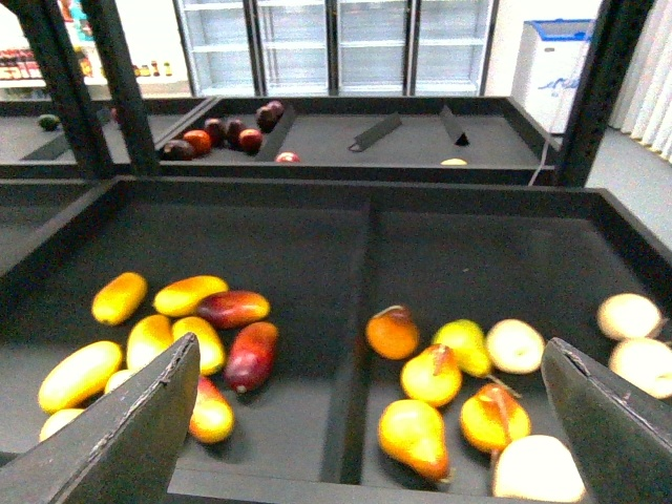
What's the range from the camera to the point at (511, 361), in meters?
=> 0.574 m
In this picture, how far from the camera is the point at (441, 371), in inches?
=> 21.5 in
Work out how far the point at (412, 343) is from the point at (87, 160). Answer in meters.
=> 0.963 m
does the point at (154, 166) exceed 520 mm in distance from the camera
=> yes
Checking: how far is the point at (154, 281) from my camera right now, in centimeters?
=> 81.1 cm
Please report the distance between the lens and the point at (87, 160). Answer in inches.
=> 42.4 in
